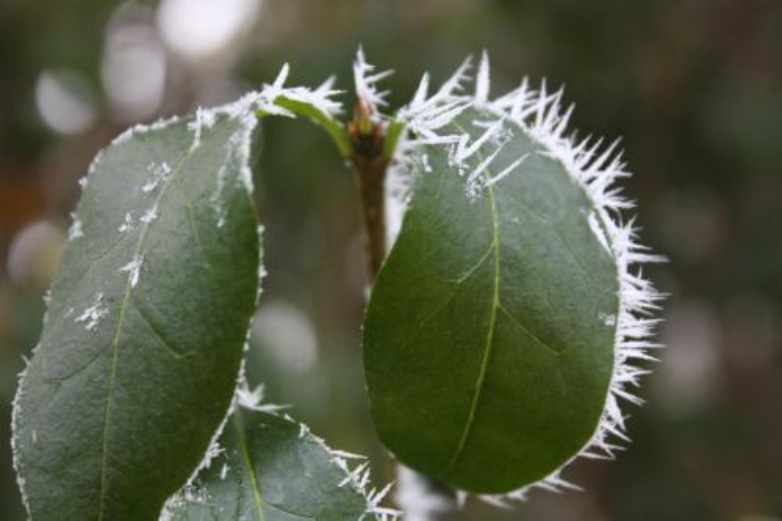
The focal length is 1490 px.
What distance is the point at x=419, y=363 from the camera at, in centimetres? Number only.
16.5
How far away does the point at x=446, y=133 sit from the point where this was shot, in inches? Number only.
6.8
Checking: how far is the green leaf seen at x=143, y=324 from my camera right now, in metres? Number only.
0.160
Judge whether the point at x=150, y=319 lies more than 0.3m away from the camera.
No.
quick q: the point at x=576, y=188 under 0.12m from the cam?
No.
